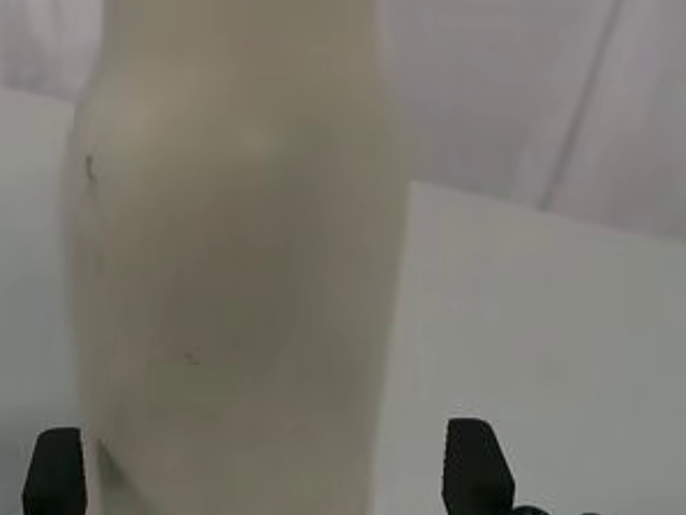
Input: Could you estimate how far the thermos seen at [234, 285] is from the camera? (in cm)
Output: I'd estimate 15 centimetres.
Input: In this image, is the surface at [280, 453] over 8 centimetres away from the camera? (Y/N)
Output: Y
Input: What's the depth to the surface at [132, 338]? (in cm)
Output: The camera is 15 centimetres from the surface at [132, 338].
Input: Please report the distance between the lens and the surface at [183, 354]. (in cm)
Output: 15 centimetres, roughly.
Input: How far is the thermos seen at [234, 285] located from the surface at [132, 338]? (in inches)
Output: Just about 1 inch.
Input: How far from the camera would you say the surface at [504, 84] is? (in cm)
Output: It's 54 centimetres away.
